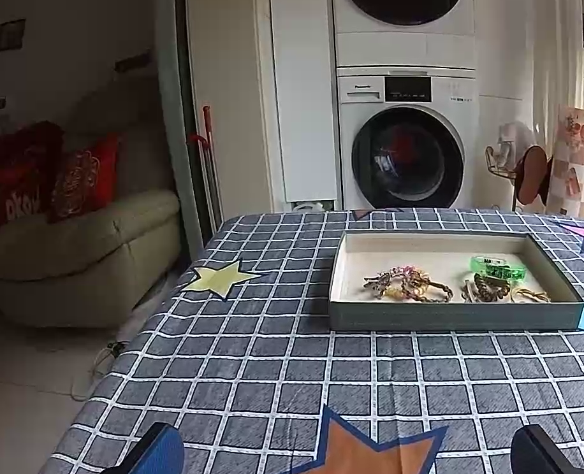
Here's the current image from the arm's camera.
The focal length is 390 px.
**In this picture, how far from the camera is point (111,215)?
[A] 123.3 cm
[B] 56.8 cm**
A

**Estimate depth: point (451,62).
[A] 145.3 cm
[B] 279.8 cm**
A

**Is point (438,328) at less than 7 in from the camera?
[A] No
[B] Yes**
A

